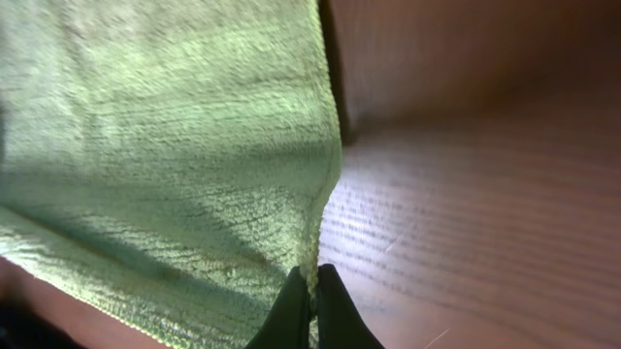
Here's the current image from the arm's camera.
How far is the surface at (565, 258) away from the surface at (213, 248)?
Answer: Approximately 167 mm.
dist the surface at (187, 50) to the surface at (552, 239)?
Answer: Approximately 187 mm.
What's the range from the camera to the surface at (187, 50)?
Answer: Approximately 162 mm.
